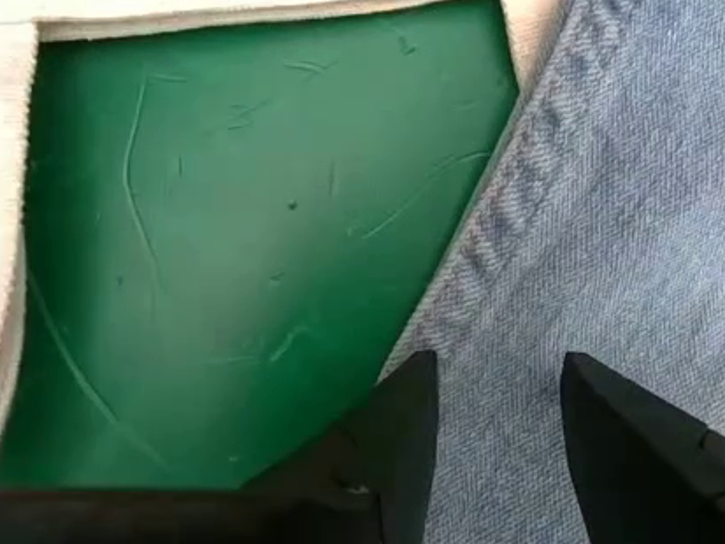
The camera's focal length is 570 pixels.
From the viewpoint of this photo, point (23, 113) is 10.0 cm away.
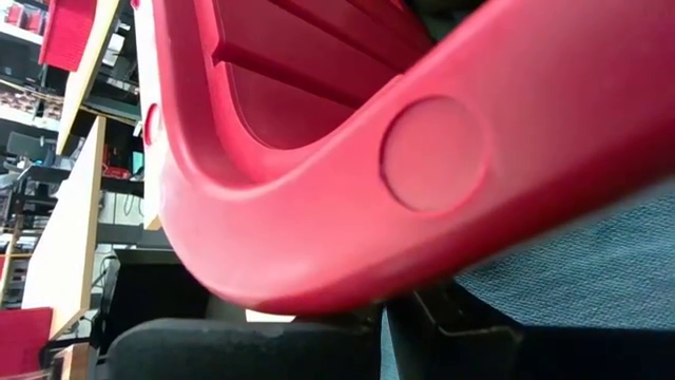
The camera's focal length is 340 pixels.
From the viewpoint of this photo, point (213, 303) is 198.2 cm away.
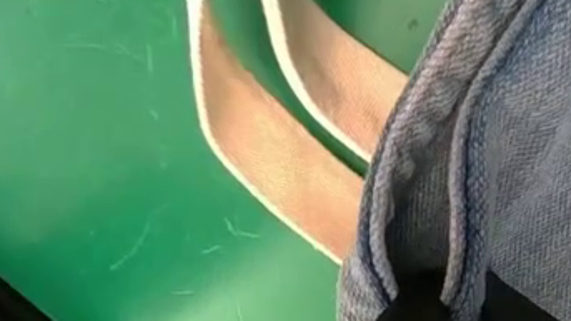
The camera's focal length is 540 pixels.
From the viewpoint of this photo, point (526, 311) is 7.7 cm away.
